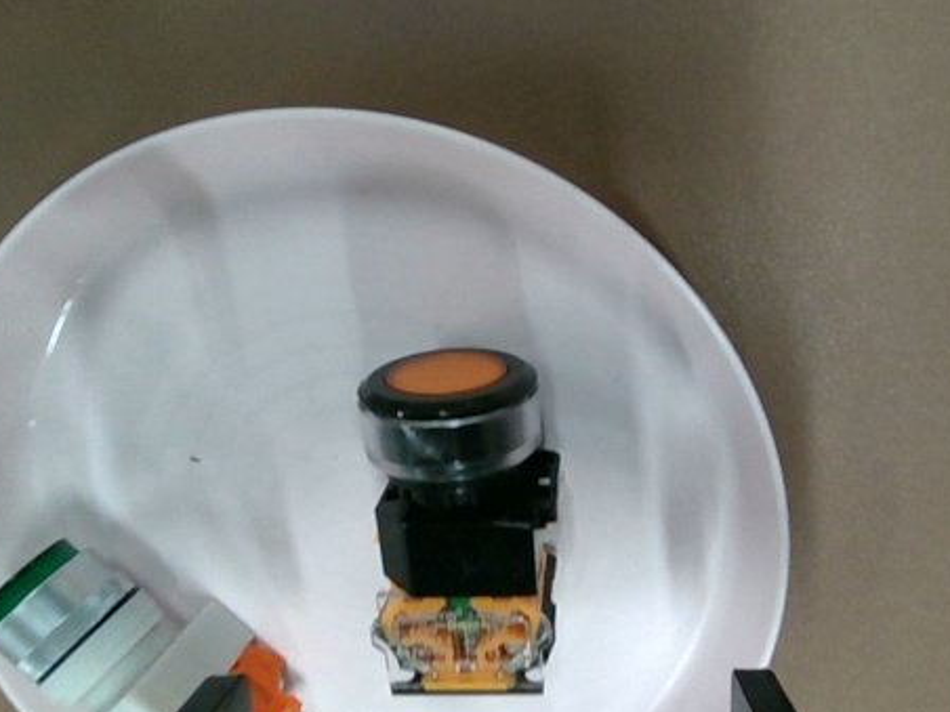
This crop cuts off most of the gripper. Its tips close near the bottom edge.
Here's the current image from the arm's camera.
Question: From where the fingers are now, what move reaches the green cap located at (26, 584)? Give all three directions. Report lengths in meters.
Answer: left: 0.101; up: 0.016; forward: 0.013

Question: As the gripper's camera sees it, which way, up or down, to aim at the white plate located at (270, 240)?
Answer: up

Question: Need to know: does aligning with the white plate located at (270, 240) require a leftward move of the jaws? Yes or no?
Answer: Yes

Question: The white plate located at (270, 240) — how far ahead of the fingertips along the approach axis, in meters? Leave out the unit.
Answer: 0.013

